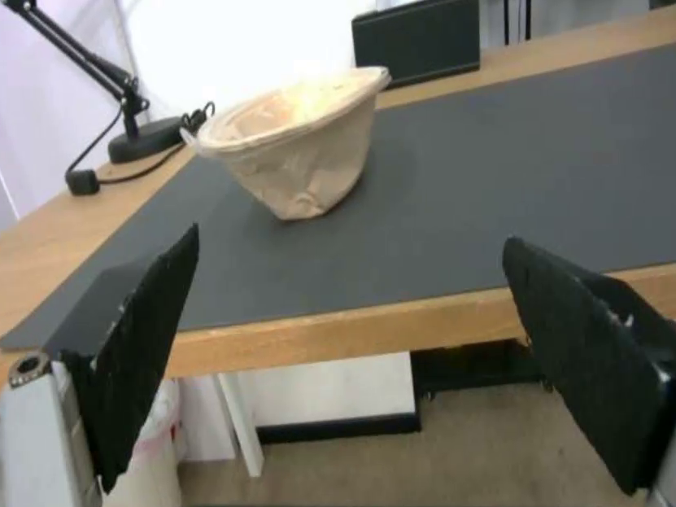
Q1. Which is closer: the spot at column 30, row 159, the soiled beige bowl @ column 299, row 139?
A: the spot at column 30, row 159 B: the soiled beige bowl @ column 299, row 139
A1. B

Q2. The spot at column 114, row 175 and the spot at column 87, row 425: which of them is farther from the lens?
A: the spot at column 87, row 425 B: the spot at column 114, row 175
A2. B

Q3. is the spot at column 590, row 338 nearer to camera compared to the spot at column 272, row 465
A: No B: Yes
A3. B

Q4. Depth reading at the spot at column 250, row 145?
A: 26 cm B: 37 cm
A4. A

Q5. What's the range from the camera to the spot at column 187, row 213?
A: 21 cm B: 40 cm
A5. B

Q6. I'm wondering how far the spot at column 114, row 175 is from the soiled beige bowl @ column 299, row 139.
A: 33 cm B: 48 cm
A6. B

